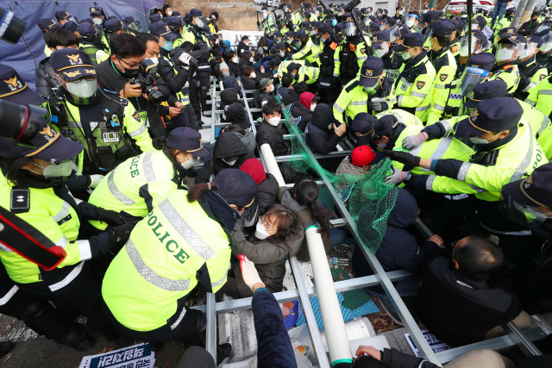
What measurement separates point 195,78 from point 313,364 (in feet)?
21.1

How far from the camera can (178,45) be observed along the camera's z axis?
23.0ft

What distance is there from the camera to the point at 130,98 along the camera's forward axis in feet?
10.9

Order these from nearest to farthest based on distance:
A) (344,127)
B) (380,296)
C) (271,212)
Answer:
(271,212), (380,296), (344,127)

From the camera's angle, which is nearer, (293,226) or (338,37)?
(293,226)

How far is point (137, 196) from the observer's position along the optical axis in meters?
2.34

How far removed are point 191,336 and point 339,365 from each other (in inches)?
47.2

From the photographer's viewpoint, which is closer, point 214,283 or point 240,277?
point 214,283

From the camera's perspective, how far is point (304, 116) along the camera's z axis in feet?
14.7

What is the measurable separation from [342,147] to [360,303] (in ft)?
8.97

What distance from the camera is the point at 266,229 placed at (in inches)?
90.2

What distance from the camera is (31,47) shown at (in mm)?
7098

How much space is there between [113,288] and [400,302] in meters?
2.14

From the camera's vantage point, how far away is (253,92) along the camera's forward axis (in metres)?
7.03

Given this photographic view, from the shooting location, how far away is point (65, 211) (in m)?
1.83

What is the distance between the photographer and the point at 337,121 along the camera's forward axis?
12.8 ft

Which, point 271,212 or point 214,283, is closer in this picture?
point 214,283

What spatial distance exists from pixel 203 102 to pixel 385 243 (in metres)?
6.38

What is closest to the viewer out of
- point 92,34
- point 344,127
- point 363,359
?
point 363,359

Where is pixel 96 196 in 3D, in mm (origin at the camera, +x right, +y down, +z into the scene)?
(-1696, 122, 2391)

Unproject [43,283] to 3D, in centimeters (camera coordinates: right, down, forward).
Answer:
(-172, 74, 187)

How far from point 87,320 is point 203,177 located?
1.93m

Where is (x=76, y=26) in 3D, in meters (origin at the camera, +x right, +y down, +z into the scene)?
(-4.22, -3.33, 5.36)
